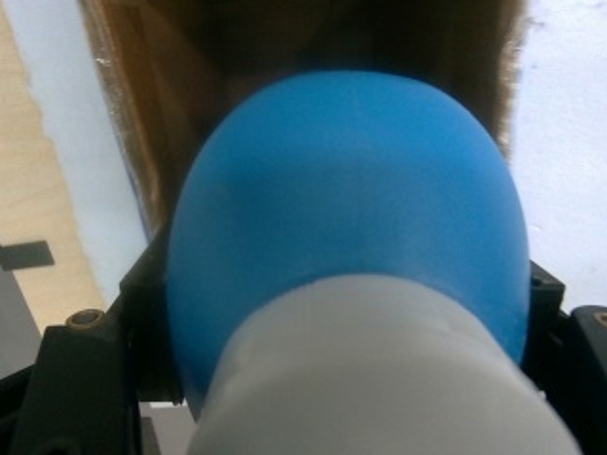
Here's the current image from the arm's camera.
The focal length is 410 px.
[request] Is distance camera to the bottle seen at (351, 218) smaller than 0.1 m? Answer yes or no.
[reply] Yes.
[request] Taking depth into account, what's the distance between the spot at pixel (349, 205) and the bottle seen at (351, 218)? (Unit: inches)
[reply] Around 0.1 in.
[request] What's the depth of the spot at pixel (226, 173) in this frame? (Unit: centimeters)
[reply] 7.9 cm, roughly.
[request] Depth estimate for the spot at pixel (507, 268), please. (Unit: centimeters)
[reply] 8.2 cm, roughly.
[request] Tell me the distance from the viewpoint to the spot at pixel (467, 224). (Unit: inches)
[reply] 3.0 in.
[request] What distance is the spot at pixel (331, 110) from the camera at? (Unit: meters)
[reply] About 0.079 m.
